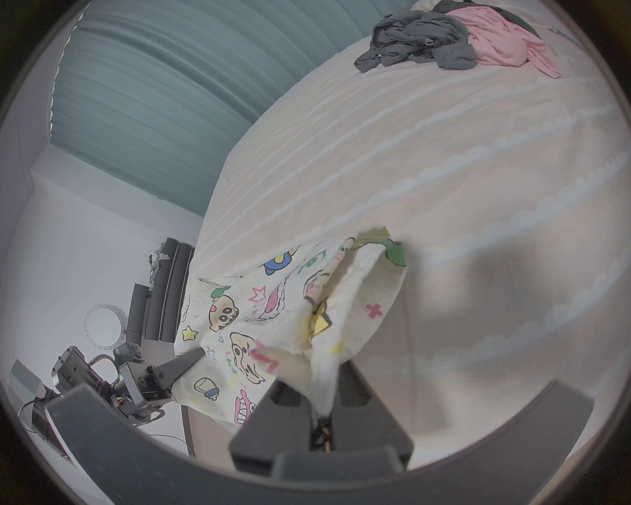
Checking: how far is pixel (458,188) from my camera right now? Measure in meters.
0.117m
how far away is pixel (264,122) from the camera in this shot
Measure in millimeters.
736mm
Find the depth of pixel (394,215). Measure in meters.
0.152m
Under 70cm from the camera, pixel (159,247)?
no
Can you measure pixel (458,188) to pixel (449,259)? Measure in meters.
0.066m
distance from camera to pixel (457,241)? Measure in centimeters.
10.9cm
